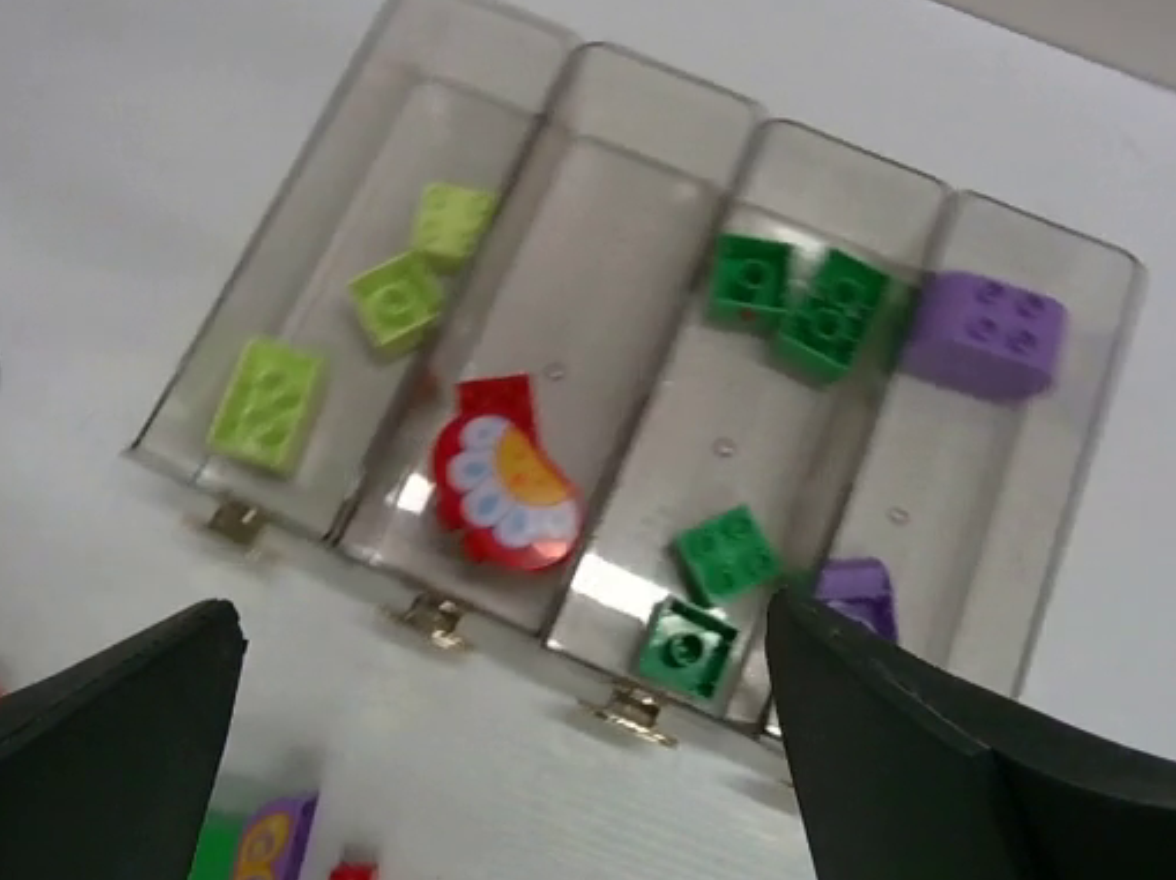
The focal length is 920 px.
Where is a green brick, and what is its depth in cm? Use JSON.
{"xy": [264, 416], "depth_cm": 36.6}
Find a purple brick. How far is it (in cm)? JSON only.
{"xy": [987, 336], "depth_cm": 35.5}
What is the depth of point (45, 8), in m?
0.426
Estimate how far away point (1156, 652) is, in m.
0.374
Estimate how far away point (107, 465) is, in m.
0.381
